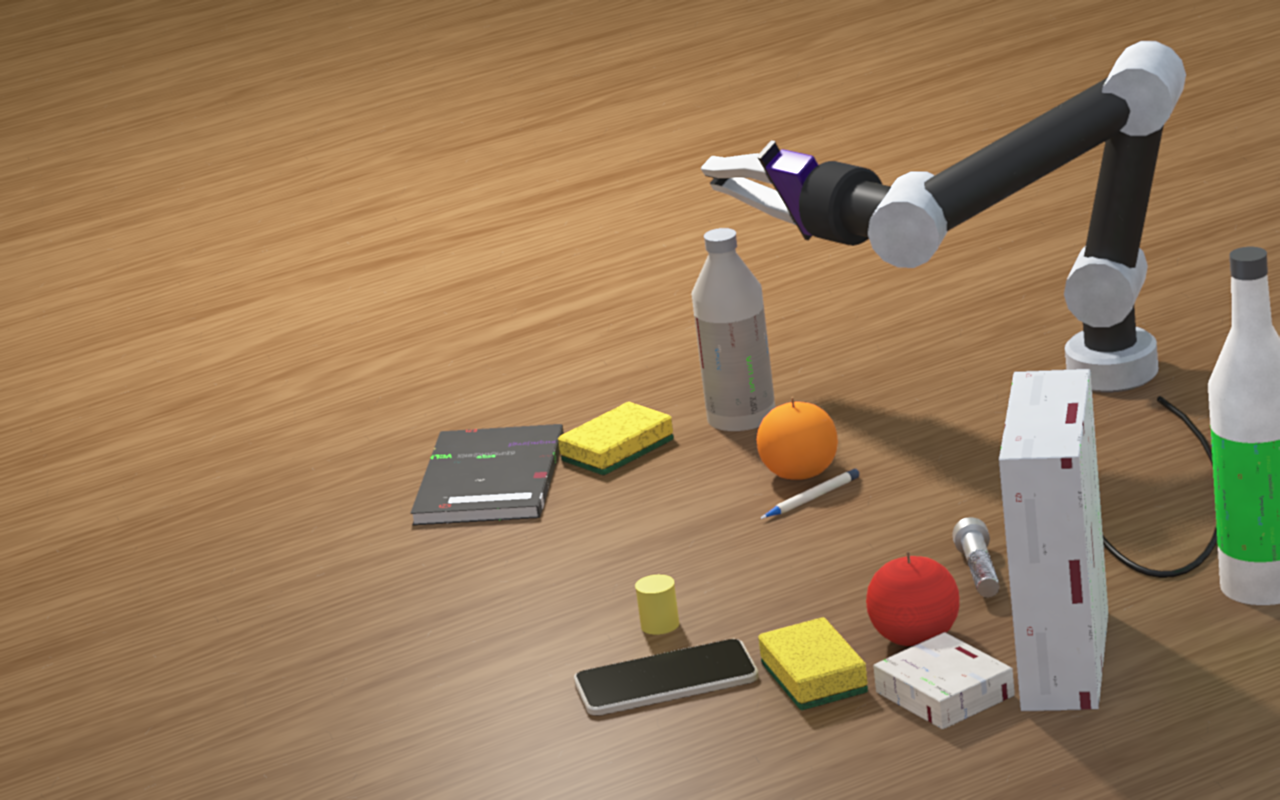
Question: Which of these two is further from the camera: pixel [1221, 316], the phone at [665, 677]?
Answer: Pixel [1221, 316] sits farther back.

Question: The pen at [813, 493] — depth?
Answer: 3.29 m or so.

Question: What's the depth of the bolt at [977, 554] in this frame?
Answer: The depth is 3.11 m.

